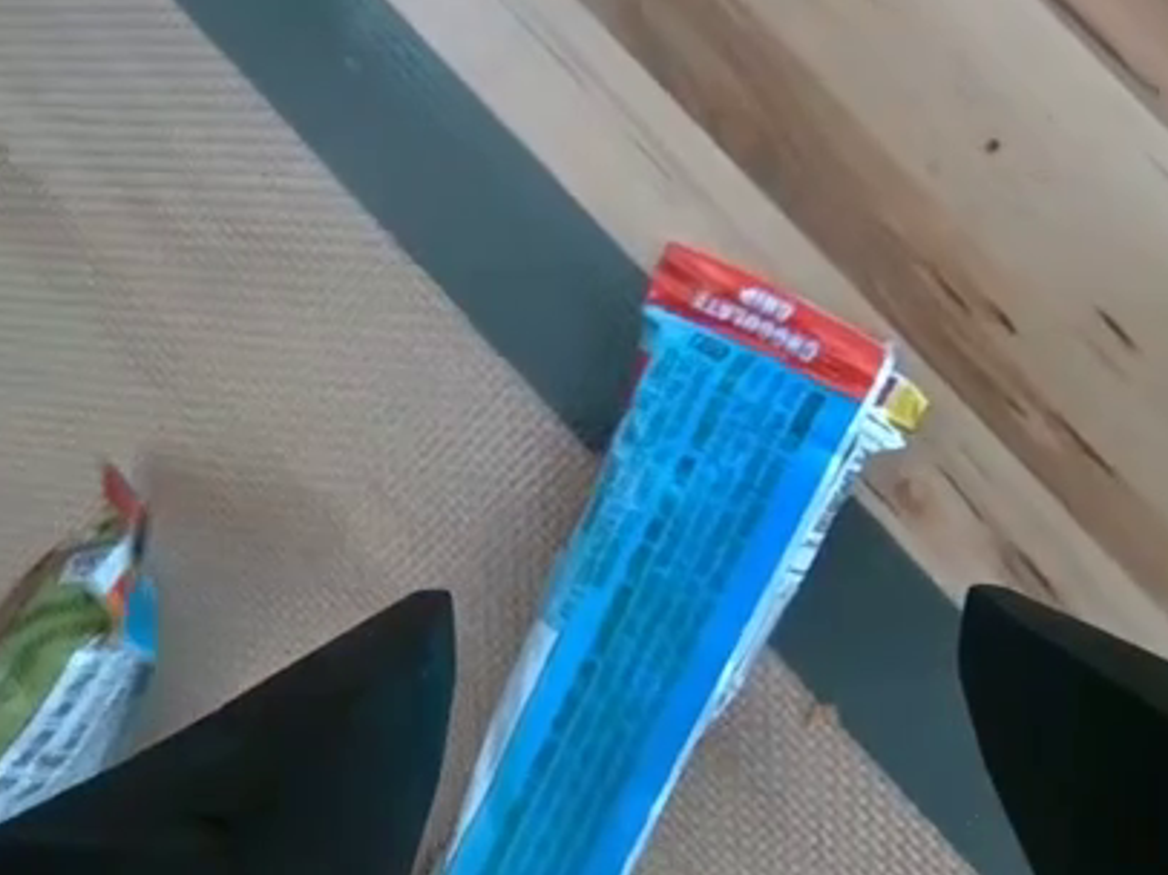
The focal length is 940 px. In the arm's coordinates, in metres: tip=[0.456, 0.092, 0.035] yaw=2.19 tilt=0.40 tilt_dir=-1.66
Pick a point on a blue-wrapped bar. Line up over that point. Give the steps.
Blue-wrapped bar: at (680, 591)
Spot straight below the gripper: (740, 590)
Offset right in the picture ≈ -0.008 m
Offset up in the picture ≈ -0.001 m
Picture right, in the arm's axes = (cos(yaw), sin(yaw)) = (cos(2.19), sin(2.19)) = (-0.580, 0.814)
Picture up, in the arm's axes = (-sin(yaw), cos(yaw)) = (-0.814, -0.580)
Move = offset right · picture right + offset up · picture up = -0.008 · (-0.580, 0.814) + (-0.001) · (-0.814, -0.580) = (0.005, -0.006) m
Goal = tip + move = (0.456, 0.092) + (0.005, -0.006) = (0.461, 0.086) m
Length of the move = √(0.005² + (-0.006)²) = 0.008 m
Lined up already (within 0.02 m)? 0.008 < 0.02, so yes
